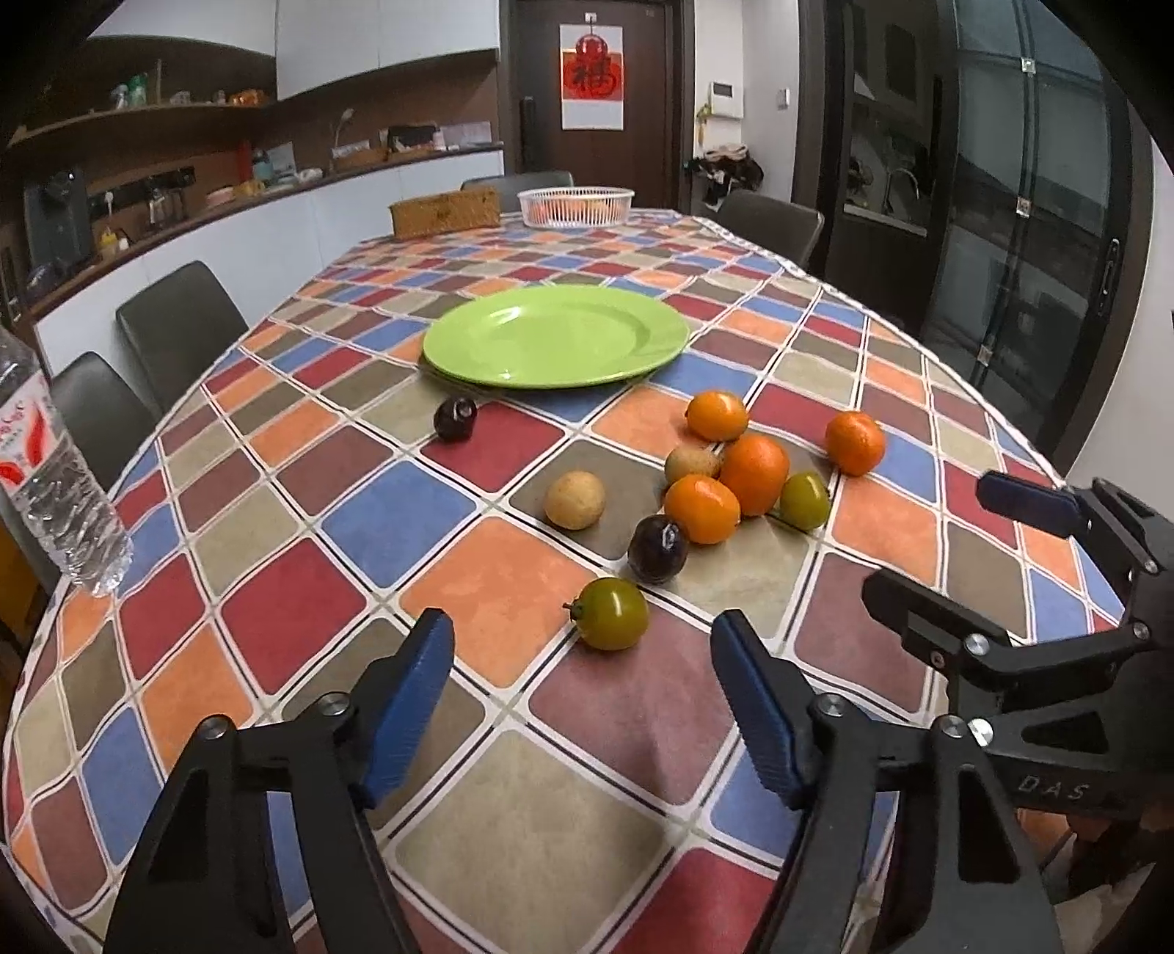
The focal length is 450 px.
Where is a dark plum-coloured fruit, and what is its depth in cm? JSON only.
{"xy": [658, 551], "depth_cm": 17.8}
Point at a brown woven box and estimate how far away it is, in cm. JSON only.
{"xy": [462, 210], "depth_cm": 84.9}
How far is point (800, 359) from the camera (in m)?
0.36
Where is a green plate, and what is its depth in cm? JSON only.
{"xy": [536, 336], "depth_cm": 37.2}
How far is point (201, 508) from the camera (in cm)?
23.1
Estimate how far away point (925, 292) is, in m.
1.07
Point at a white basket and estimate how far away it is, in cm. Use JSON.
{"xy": [572, 207], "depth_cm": 80.8}
